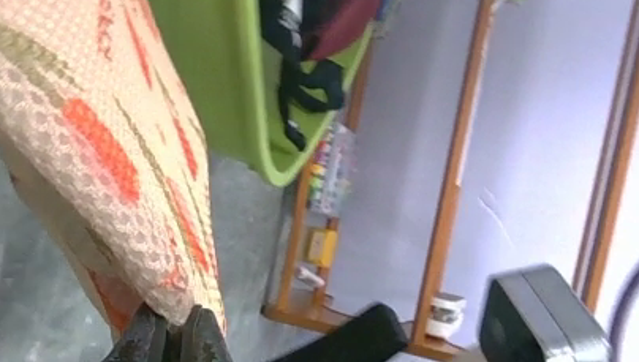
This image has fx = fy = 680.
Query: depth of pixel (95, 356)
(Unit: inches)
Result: ~14.9 inches
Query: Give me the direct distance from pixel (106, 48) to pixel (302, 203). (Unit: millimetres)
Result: ~571 millimetres
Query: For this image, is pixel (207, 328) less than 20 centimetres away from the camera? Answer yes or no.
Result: yes
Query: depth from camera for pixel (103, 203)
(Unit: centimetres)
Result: ~11.0 centimetres
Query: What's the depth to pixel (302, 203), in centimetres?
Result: ~69.3 centimetres
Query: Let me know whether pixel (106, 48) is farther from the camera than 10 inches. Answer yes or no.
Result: no
